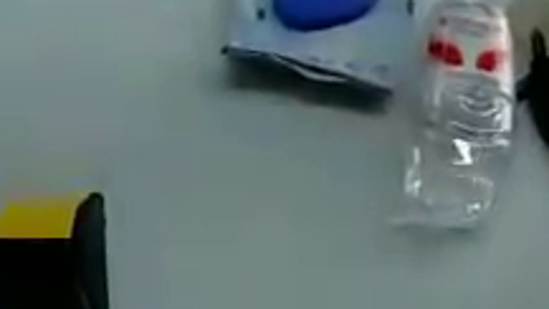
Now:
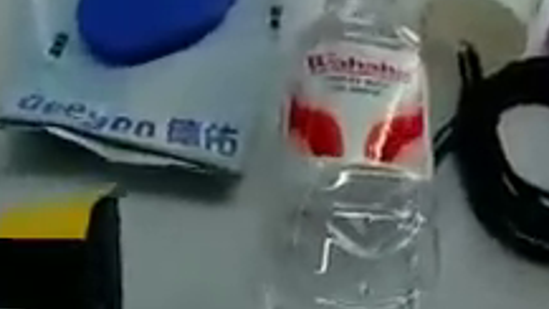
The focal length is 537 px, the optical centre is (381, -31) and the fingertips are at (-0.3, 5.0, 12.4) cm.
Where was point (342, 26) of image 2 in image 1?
[457, 3]
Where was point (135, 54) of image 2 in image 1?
[315, 23]
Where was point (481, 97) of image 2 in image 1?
[546, 66]
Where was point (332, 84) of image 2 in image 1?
[456, 30]
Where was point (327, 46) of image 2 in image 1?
[449, 12]
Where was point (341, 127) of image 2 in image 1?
[463, 55]
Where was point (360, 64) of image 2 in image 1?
[472, 22]
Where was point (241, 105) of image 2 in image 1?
[390, 55]
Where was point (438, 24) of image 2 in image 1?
[518, 15]
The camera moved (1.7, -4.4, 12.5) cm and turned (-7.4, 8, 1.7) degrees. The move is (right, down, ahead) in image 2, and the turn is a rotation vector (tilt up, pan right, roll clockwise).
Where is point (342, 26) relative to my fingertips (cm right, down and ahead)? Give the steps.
Match in image 1: (457, 3)
Lens distortion: small
With the camera's turn undone = (457, 3) rotated by (7.4, -8, -1.7) degrees = (381, -68)
Parallax in y = -68 - 26 = -94 px
Pixels from centre = -68 - (-31) = -37 px
Depth = (focal length * move down - pixels from centre * move ahead) / parallax = (537 * (-4.4) - (-37) * 12.5) / (-94) = (-2362.8 - (-462.5)) / (-94) = -1900.3 / (-94) = 20.2 cm
Right of the camera = (x - centre x) * depth / focal length = (342 - 381) * 20.2 / 537 = -1.5 cm
Down from the camera = (y - centre y) * depth / focal length = (26 - (-31)) * 20.2 / 537 = 2.1 cm
Offset = (right, down, depth) - fingertips = (-1.5, 2.1, 20.2) - (-0.3, 5.0, 12.4) = (-1.2, -2.9, 7.8) cm
Is that point where the fingertips would close? no
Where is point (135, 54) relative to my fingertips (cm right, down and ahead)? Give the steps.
Match in image 1: (315, 23)
Lens distortion: too large to triangulate
Depth ≈ 21.1 cm
Right of the camera ≈ -10.6 cm
Down from the camera ≈ 3.6 cm
Offset = (right, down, depth) - fingertips = (-10.6, 3.6, 21.1) - (-0.3, 5.0, 12.4) = (-10.3, -1.4, 8.7) cm
Is that point where the fingertips would close? no
